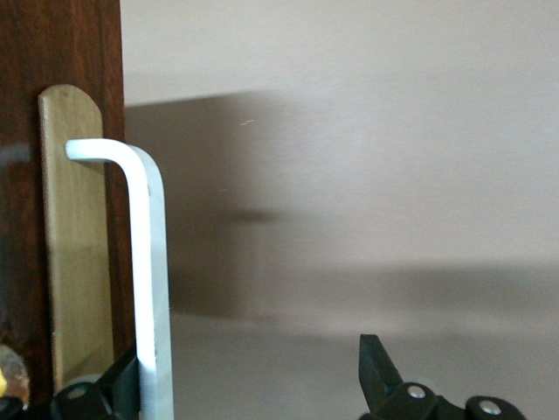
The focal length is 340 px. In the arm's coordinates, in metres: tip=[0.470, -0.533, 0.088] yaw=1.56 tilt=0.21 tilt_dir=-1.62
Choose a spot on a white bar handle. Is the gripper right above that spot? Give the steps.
White bar handle: at (141, 170)
Going straight down, the gripper lands at: (295, 286)
Gap right in the picture ≈ -0.029 m
Gap up in the picture ≈ 0.082 m
Picture right, in the arm's axes = (cos(yaw), sin(yaw)) = (cos(1.56), sin(1.56)) = (0.011, 1.000)
Picture up, in the arm's axes = (-sin(yaw), cos(yaw)) = (-1.000, 0.011)
Move = gap right × picture right + gap up × picture up = -0.029 × (0.011, 1.000) + 0.082 × (-1.000, 0.011) = (-0.082, -0.028) m
New position = tip + move = (0.470, -0.533) + (-0.082, -0.028) = (0.388, -0.561) m
Distance to move = √((-0.082)² + (-0.028)²) = 0.087 m
Lined up (within 0.02 m)? 0.087 ≥ 0.02, so no
